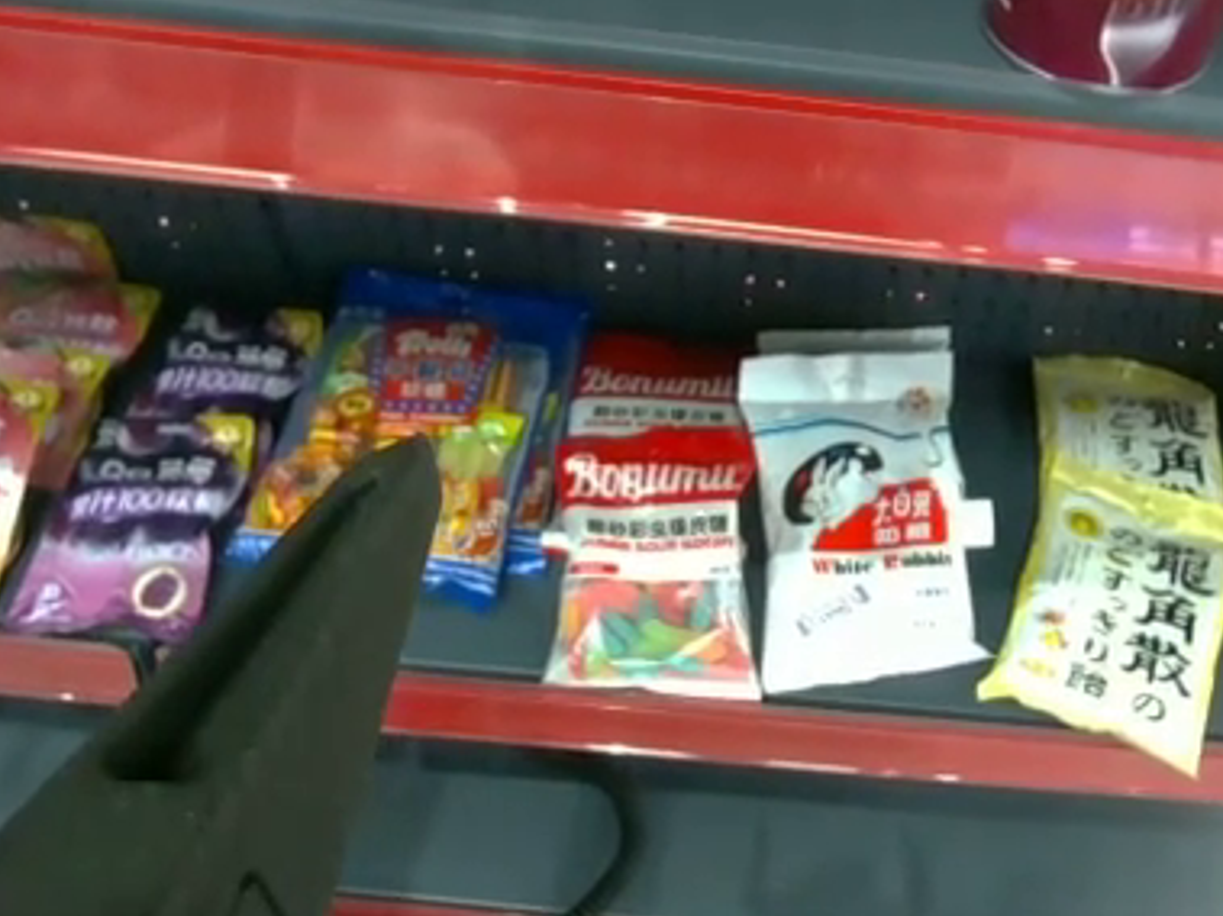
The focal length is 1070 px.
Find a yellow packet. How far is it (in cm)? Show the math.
Location: (1134, 559)
Edges: (1022, 582), (1219, 644)
Span in pixels = √((1219 - 1022)² + (644 - 582)²) = 207 px
Physical span ≈ 12.4 cm
Depth = focal length · physical span / span in pixels = 1070 · 12.4 / 207 = 64.1 cm
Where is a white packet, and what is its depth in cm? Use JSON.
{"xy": [859, 511], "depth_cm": 66.0}
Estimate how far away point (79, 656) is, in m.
0.623
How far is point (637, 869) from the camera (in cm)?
95.6
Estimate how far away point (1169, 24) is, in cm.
26.8
